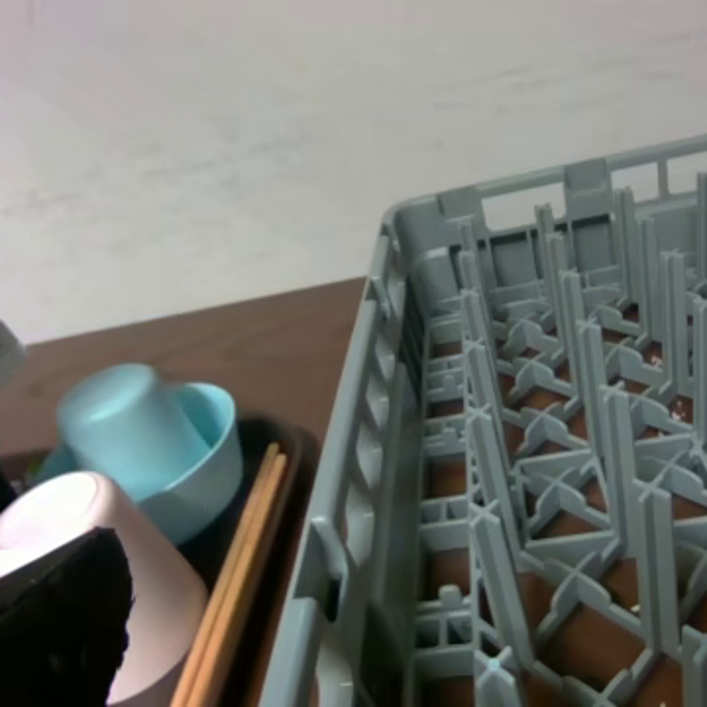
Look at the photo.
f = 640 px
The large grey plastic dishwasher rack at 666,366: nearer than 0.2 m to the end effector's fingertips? no
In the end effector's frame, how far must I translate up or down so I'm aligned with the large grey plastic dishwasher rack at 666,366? 0.093 m down
